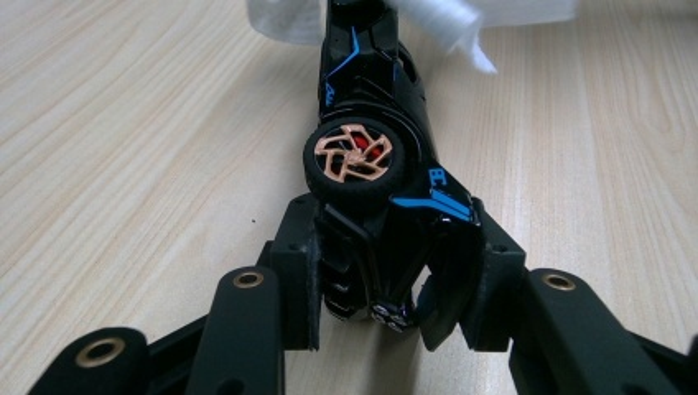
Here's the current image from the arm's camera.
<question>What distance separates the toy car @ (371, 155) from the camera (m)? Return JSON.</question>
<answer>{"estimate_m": 0.091}</answer>
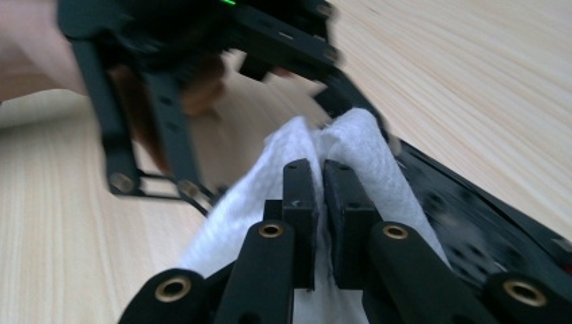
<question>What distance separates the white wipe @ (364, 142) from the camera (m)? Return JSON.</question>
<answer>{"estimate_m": 0.099}</answer>
